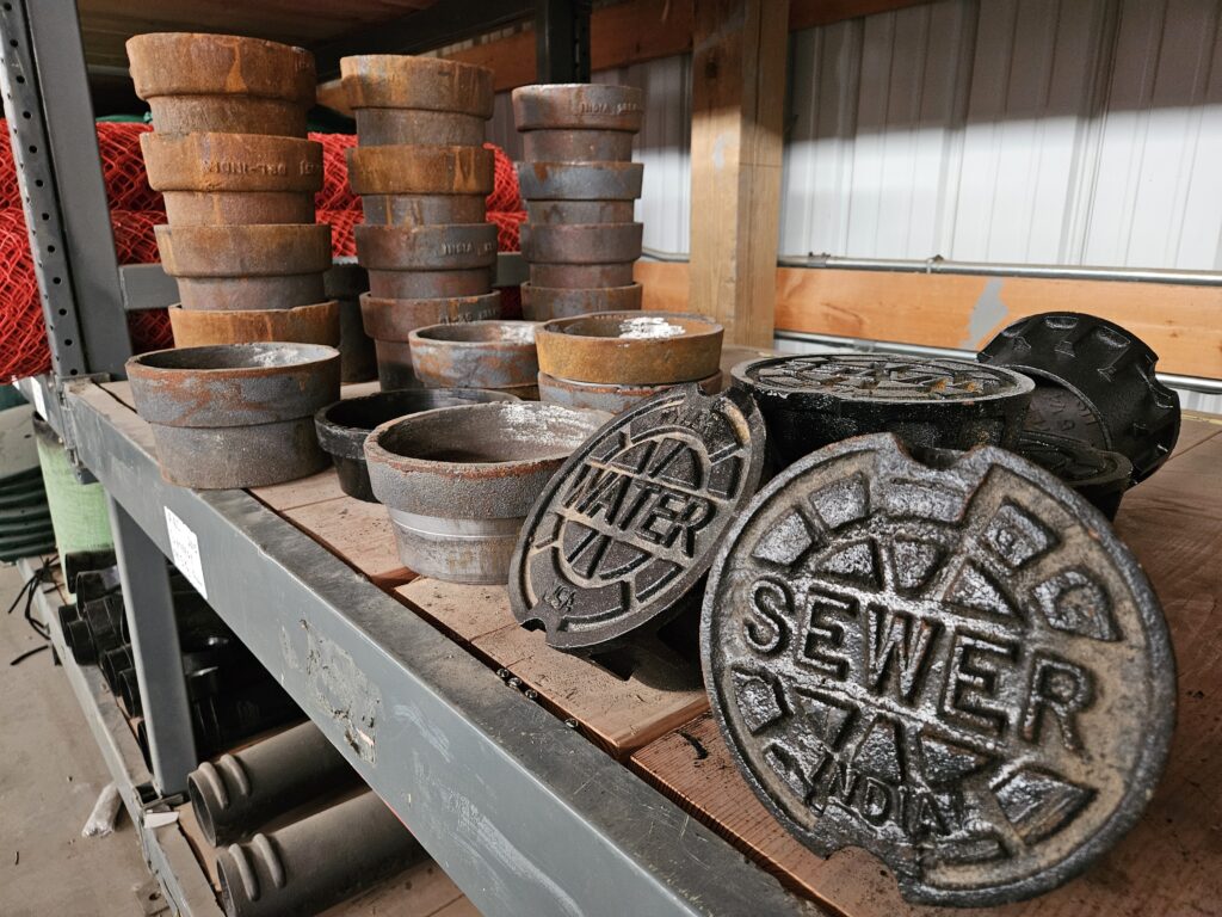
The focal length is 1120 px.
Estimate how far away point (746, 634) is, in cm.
55.5
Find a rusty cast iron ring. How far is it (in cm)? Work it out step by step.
Position in the image: (469, 480)
Opposite edges: (396, 529), (602, 412)
Span in the image = √((602 - 396)² + (529 - 412)²) = 237 px
Real span ≈ 15.5 cm
Depth = focal length × real span / span in the image = 1120 × 15.5 / 237 = 73.2 cm
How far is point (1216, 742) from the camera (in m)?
0.588
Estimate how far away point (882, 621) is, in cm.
52.4
